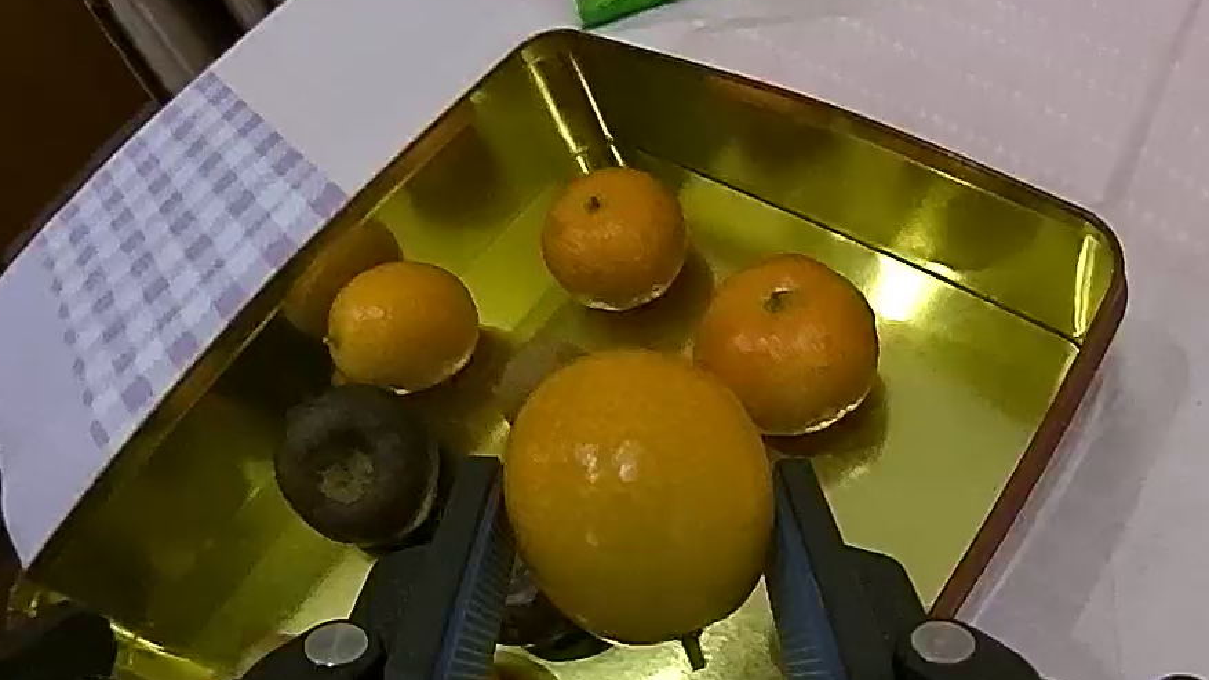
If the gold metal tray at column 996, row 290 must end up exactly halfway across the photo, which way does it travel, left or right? left
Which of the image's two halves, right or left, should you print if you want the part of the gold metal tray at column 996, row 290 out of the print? left
